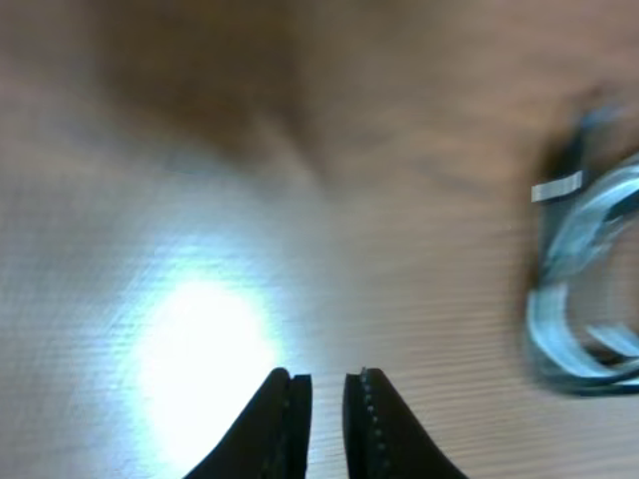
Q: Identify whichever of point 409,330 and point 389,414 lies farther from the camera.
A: Point 409,330
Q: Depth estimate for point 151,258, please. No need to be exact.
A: 14 centimeters
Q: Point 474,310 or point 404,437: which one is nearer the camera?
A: Point 404,437
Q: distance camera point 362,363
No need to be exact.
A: 18 centimeters
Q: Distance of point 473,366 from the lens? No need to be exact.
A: 19 centimeters
